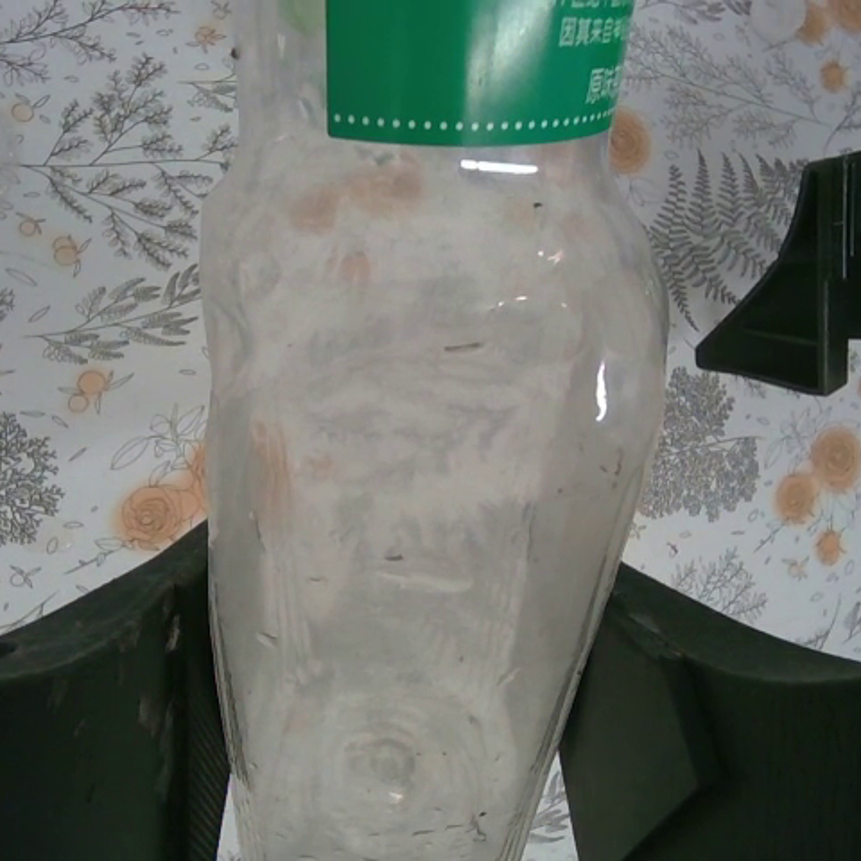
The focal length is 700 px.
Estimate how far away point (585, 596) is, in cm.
8.5
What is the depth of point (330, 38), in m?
0.061
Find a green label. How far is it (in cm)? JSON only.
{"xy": [431, 72], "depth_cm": 6.0}
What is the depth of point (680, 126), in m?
0.422
